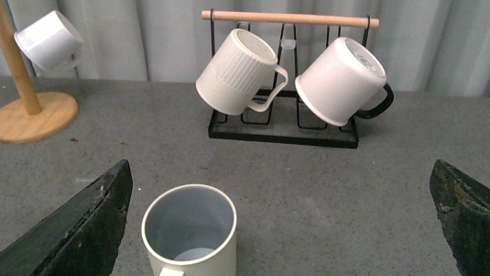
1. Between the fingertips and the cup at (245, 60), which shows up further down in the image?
the fingertips
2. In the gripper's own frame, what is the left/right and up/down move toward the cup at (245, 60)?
left: 0.3 inches / down: 5.3 inches
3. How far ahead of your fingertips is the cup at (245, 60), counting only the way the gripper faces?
13.7 inches
